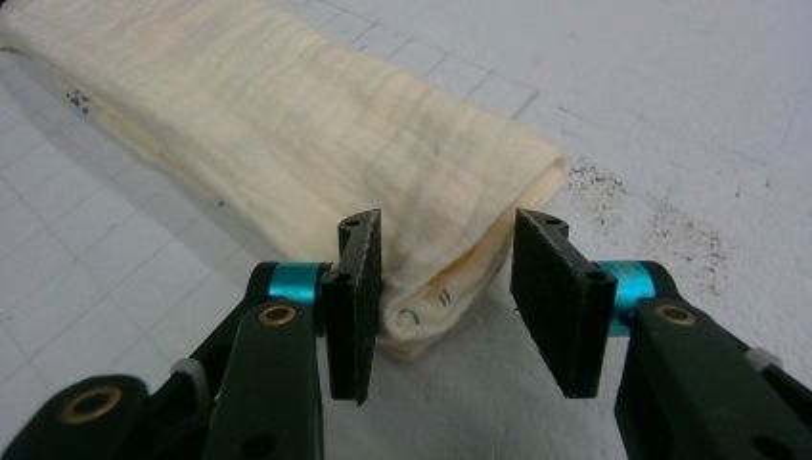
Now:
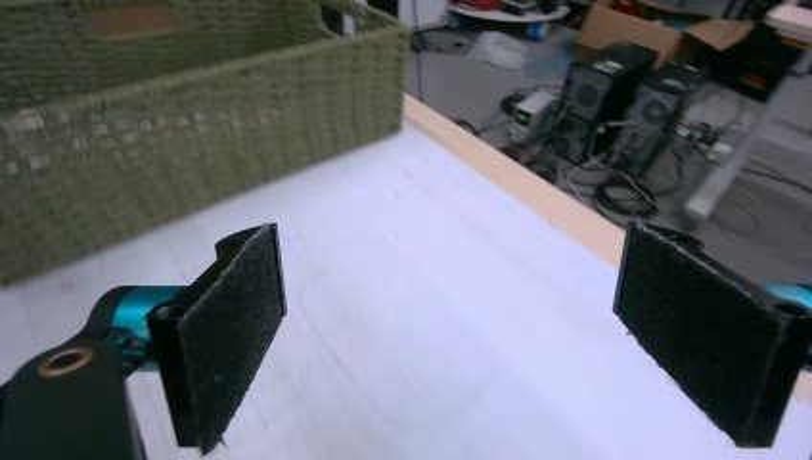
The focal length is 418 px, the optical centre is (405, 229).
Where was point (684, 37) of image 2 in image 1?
out of view
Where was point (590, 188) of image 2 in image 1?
out of view
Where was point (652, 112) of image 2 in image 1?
out of view
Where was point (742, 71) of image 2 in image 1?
out of view
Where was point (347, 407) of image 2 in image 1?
out of view
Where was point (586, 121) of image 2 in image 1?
out of view
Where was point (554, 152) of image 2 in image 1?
out of view
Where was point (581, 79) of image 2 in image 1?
out of view
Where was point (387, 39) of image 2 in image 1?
out of view
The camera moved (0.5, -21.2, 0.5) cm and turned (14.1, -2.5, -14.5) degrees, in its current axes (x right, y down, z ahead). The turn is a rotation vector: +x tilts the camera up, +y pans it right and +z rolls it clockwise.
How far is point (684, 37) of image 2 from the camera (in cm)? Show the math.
Same point in image 1: out of view, so can't triangulate
Estimated depth ≈ 201.8 cm
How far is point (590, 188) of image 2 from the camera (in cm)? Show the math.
Same point in image 1: out of view, so can't triangulate
Estimated depth ≈ 150.7 cm
